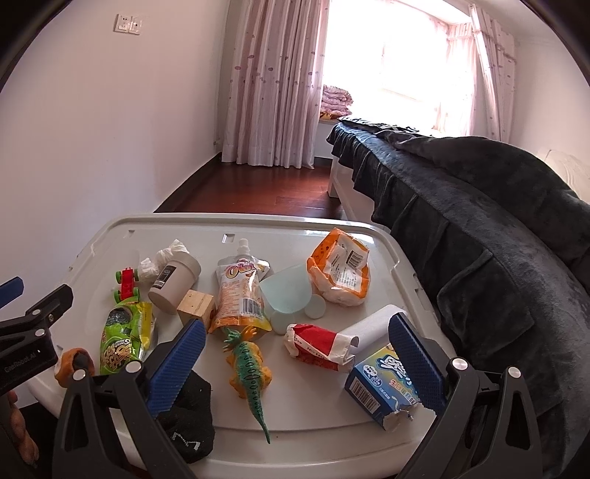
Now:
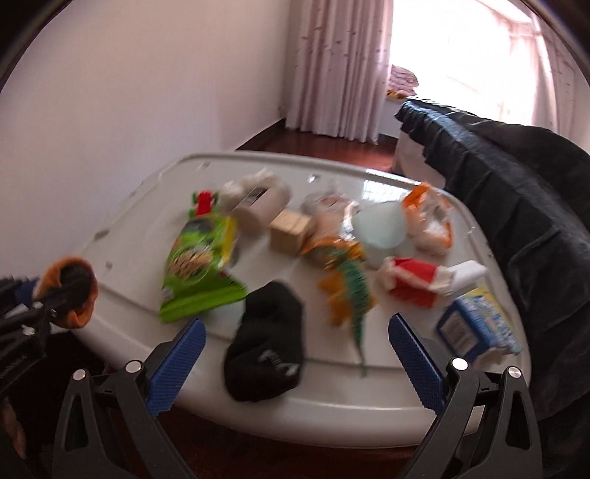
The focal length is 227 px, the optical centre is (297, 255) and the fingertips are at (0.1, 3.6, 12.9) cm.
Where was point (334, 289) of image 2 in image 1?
[233, 370]
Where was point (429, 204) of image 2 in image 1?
[338, 255]
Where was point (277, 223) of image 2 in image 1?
[184, 305]
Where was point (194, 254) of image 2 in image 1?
[117, 348]
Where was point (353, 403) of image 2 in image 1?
[266, 461]
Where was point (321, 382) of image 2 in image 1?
[237, 445]
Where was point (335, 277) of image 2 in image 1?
[233, 359]
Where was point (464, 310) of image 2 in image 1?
[364, 377]
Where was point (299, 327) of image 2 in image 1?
[208, 403]
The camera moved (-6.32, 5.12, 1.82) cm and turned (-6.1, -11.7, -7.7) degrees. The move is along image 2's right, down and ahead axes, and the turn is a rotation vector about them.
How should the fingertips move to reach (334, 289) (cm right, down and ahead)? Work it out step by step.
Same point in image 1: (233, 370)
Lens distortion: too large to triangulate
Estimated depth ≈ 19.4 cm
Right of the camera = (x - centre x) · depth / focal length = (334 - 297) · 19.4 / 227 = 3.2 cm
Down from the camera = (y - centre y) · depth / focal length = (289 - 255) · 19.4 / 227 = 2.9 cm
From the fingertips = (right, down, depth) - fingertips = (3.2, 2.9, 19.4) - (0.1, 3.6, 12.9) = (3.1, -0.7, 6.5) cm
Would the fingertips close on that exact spot? no
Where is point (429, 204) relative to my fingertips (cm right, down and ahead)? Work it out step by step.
Same point in image 1: (338, 255)
Lens distortion: too large to triangulate
Estimated depth ≈ 27.9 cm
Right of the camera ≈ 18.8 cm
Down from the camera ≈ -7.3 cm
From the fingertips = (right, down, depth) - fingertips = (18.8, -7.3, 27.9) - (0.1, 3.6, 12.9) = (18.7, -10.9, 15.0) cm
Would the fingertips close on that exact spot? no
